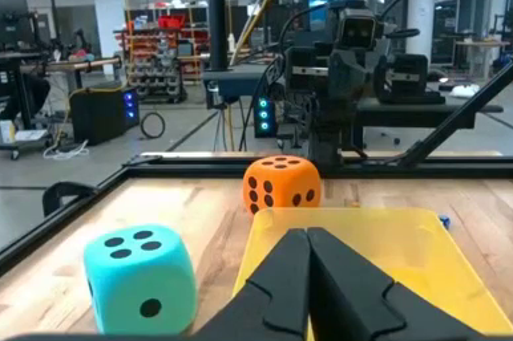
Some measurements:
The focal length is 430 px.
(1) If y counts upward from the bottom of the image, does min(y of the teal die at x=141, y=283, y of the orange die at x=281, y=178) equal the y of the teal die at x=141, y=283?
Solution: yes
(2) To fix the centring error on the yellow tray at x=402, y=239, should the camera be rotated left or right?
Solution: right
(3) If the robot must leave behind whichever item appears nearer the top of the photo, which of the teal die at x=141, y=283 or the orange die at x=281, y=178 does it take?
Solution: the teal die
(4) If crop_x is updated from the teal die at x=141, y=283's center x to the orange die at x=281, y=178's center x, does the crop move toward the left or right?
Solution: right
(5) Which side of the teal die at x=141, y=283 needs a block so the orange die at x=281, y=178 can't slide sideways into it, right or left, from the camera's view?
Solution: right
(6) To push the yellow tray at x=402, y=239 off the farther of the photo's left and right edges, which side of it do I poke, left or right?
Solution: right
